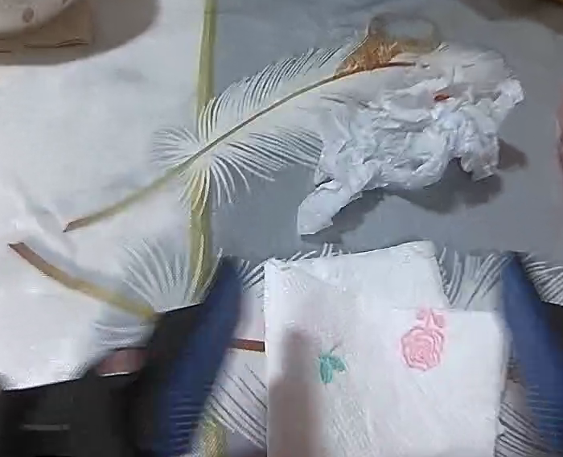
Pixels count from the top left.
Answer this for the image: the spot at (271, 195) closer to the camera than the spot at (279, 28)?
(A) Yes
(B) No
(A)

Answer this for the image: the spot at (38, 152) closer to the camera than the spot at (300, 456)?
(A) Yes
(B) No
(B)

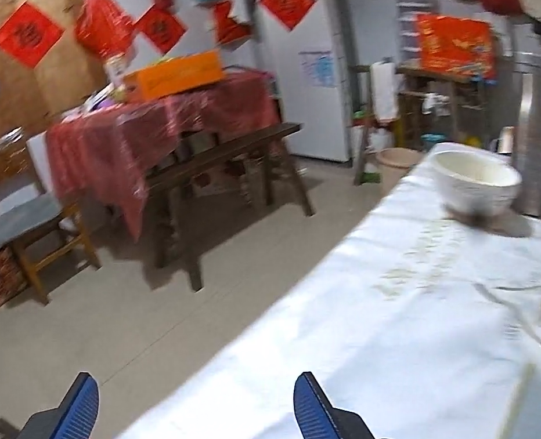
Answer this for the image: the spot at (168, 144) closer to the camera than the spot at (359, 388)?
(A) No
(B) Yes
(A)

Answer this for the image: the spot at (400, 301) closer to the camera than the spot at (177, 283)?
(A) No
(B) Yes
(B)

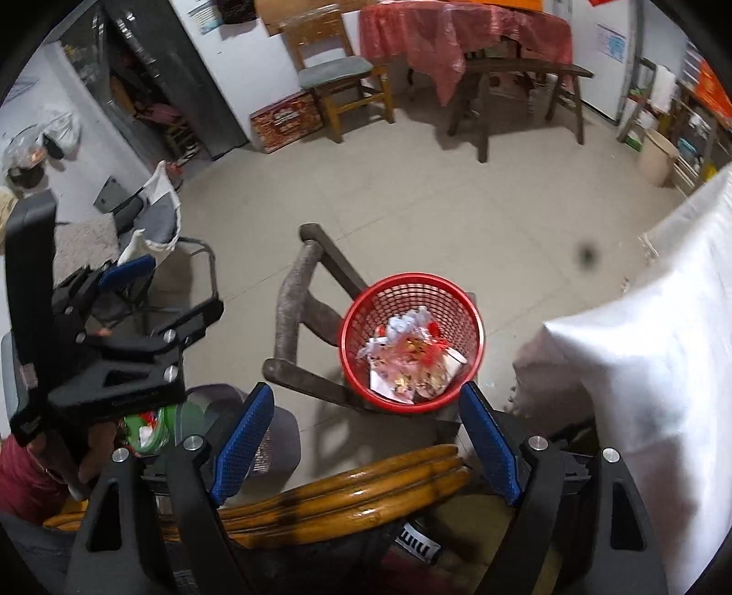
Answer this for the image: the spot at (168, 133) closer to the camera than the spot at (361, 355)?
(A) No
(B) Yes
(A)

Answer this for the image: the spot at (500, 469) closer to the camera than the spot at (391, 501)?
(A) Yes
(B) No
(A)

